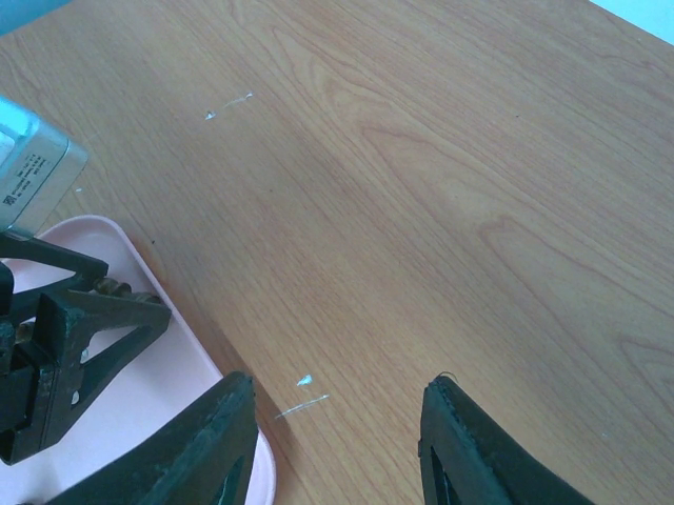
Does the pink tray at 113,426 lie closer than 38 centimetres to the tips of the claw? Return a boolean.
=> True
